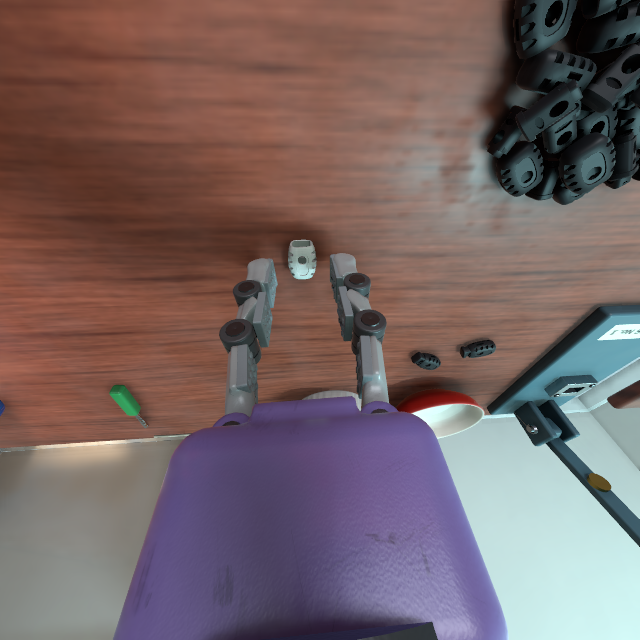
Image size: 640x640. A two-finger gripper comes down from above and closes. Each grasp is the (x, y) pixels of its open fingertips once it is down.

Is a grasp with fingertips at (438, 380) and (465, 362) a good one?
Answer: No

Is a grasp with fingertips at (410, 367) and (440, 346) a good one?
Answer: Yes

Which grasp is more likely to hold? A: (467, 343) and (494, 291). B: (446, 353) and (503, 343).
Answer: B

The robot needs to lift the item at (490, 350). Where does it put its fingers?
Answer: [[443, 341], [499, 353]]

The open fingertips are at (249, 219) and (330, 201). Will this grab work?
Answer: No

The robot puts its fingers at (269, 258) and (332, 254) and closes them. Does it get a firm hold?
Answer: Yes

